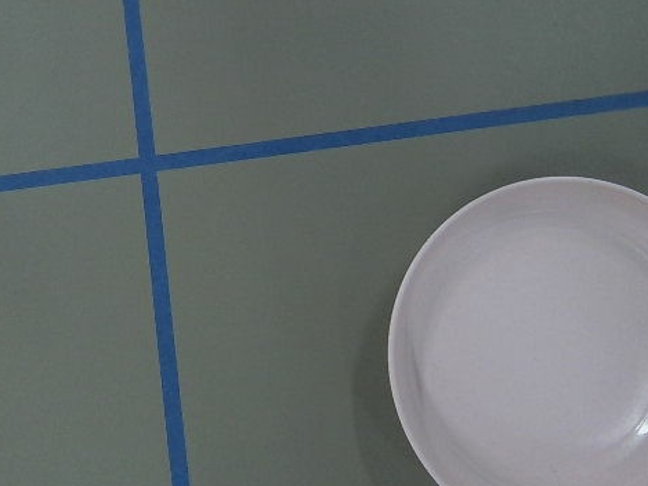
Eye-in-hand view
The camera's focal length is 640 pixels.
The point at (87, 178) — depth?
15.2 in or so.
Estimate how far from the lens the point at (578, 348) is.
14.8 in or so.
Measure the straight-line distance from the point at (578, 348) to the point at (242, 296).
About 7.7 in, straight-line.
